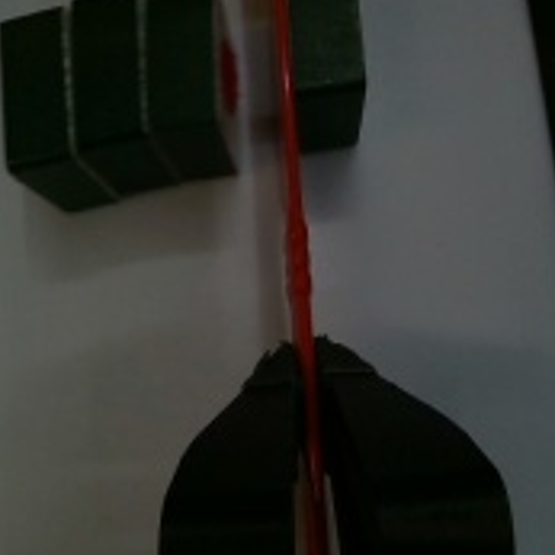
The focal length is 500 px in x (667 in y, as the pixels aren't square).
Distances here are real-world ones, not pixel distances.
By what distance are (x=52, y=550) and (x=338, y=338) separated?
10.9cm

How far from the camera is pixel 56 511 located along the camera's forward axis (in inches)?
6.62

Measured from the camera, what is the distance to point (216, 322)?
172mm

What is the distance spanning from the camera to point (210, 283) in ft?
0.571

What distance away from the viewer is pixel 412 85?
0.582 feet

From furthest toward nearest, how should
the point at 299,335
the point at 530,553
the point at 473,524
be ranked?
the point at 530,553, the point at 299,335, the point at 473,524

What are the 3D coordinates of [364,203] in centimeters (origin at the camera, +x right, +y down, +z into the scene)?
(3.0, -1.9, 17.3)

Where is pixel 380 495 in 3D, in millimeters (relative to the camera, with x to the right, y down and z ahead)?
(15, 24, 73)

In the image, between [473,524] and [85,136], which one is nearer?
[473,524]

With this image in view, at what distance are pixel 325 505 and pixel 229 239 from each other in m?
0.086

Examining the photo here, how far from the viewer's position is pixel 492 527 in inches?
2.77

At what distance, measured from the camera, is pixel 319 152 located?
17.4cm

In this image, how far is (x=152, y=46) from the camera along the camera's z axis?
5.51 inches

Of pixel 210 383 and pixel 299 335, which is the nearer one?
pixel 299 335

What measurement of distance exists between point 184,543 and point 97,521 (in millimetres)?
112

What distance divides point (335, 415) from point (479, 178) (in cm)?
10.4

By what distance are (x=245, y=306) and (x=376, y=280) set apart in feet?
0.148

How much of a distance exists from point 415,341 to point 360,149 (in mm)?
53

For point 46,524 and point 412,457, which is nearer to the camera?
point 412,457

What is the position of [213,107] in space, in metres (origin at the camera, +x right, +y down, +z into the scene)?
(-0.017, -0.035, 0.138)

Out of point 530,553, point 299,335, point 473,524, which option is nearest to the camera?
point 473,524

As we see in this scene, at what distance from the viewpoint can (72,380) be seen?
0.569 feet

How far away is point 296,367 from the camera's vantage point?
11.4 centimetres
